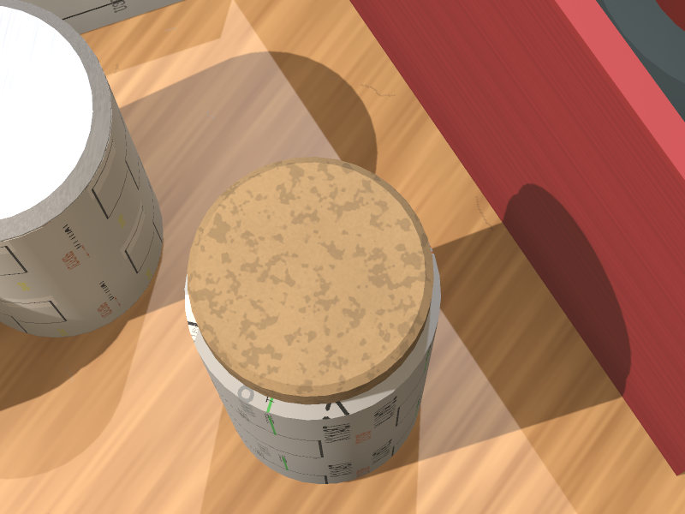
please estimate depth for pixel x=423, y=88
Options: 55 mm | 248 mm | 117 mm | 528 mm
528 mm
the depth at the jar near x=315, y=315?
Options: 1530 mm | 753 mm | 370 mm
370 mm
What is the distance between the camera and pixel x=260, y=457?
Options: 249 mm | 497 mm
497 mm
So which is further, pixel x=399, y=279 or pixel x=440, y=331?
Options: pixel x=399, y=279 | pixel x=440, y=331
pixel x=440, y=331
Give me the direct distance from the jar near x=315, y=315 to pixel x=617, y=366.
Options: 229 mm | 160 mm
160 mm
